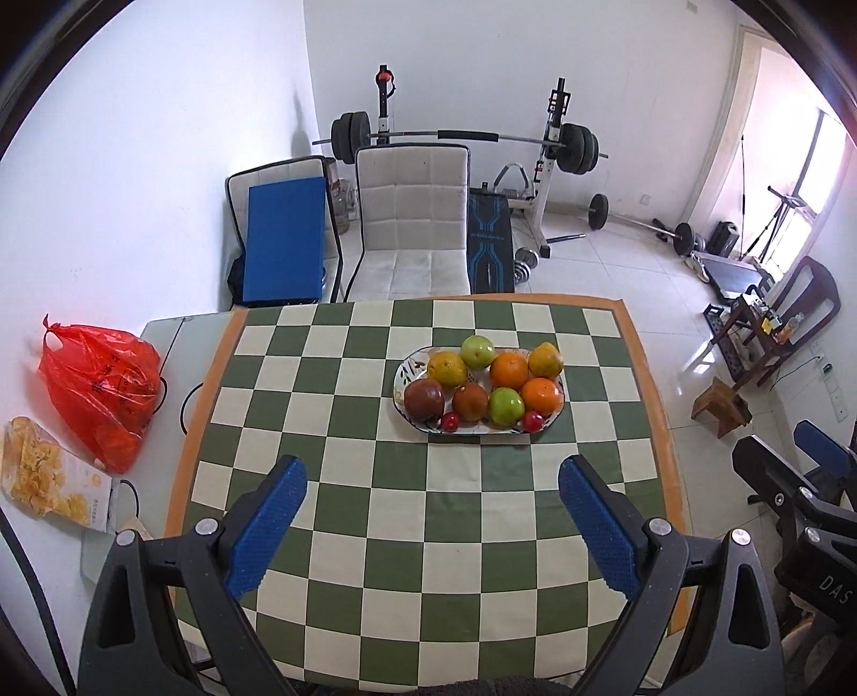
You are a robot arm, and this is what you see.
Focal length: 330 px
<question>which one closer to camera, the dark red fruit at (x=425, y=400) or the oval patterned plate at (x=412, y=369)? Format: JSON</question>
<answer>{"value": "dark red fruit"}</answer>
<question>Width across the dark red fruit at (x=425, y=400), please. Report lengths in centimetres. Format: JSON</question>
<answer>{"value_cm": 5.8}</answer>
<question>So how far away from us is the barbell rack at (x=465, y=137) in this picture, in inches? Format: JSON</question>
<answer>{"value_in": 59.3}</answer>
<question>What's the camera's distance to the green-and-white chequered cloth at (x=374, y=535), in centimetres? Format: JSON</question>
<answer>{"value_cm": 41.3}</answer>
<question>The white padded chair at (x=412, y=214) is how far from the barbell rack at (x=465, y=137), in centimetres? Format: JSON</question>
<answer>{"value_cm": 83.7}</answer>
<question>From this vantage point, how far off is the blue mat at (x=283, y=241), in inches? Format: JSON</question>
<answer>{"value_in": 39.4}</answer>
